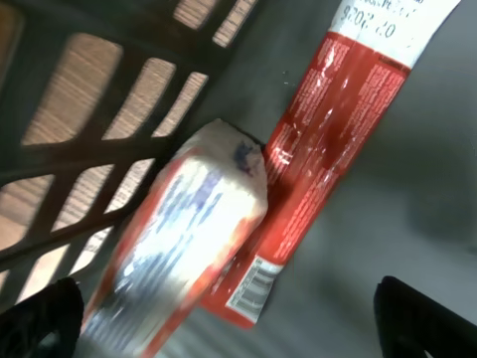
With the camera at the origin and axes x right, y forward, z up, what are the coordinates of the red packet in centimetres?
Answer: (3.7, 10.9, 1.7)
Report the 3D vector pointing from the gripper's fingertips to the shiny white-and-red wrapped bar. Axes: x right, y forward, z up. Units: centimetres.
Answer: (-1.1, -0.7, 1.7)
